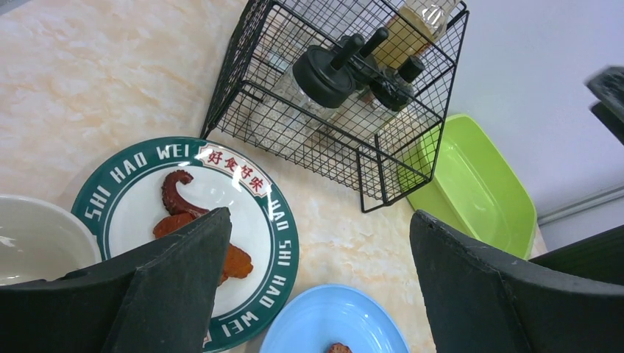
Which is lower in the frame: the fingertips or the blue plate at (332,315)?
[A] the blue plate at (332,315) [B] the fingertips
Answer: A
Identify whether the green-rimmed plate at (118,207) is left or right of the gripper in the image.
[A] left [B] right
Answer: A
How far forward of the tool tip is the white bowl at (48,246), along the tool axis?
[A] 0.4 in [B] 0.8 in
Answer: A
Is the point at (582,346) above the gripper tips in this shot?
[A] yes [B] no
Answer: B
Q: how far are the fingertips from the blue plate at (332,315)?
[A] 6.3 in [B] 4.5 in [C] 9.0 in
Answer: C
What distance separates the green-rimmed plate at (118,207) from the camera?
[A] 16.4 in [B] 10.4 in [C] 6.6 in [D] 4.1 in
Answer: B
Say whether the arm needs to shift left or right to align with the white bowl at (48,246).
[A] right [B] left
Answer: B
